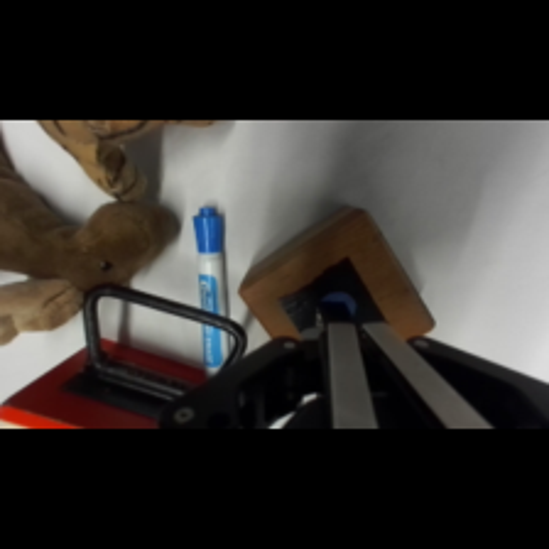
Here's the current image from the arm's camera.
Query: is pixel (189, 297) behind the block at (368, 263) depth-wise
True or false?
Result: True.
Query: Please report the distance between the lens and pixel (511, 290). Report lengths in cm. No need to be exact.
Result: 20 centimeters.
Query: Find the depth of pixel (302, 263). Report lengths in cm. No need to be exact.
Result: 17 centimeters.
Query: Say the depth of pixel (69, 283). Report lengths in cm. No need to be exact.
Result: 17 centimeters.
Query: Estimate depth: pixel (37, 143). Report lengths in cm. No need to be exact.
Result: 19 centimeters.
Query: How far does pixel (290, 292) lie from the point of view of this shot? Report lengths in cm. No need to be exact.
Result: 17 centimeters.
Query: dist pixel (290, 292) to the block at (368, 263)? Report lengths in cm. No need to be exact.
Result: 5 centimeters.
